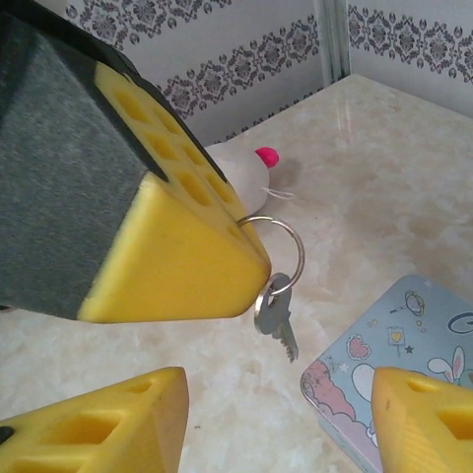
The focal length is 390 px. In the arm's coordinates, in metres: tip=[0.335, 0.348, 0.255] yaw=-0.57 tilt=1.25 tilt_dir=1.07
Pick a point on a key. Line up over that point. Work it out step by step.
Key: pixel (279, 317)
Spot straight below the gripper: below the image
Error right in the image ≈ 0.000 m
Error up in the image ≈ 0.018 m
Image right, in the arm's axes = (cos(yaw), sin(yaw)) = (cos(-0.57), sin(-0.57)) = (0.842, -0.540)
Image up, in the arm's axes = (-sin(yaw), cos(yaw)) = (0.540, 0.842)
Move = error right × image right + error up × image up = 0.000 × (0.842, -0.540) + 0.018 × (0.540, 0.842) = (0.010, 0.015) m
New position = tip + move = (0.335, 0.348) + (0.010, 0.015) = (0.345, 0.363) m
Distance to move = √(0.010² + 0.015²) = 0.018 m
Lined up before moving (within 0.02 m)? 0.018 < 0.02, so yes
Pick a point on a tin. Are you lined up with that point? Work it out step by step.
Tin: pixel (455, 350)
Spot straight below the gripper: below the image
Error right in the image ≈ 0.086 m
Error up in the image ≈ 0.090 m
Image right, in the arm's axes = (cos(yaw), sin(yaw)) = (cos(-0.57), sin(-0.57)) = (0.842, -0.540)
Image up, in the arm's axes = (-sin(yaw), cos(yaw)) = (0.540, 0.842)
Move = error right × image right + error up × image up = 0.086 × (0.842, -0.540) + 0.090 × (0.540, 0.842) = (0.121, 0.029) m
New position = tip + move = (0.335, 0.348) + (0.121, 0.029) = (0.456, 0.377) m
Distance to move = √(0.121² + 0.029²) = 0.124 m
Lined up (within 0.02 m)? 0.124 ≥ 0.02, so no
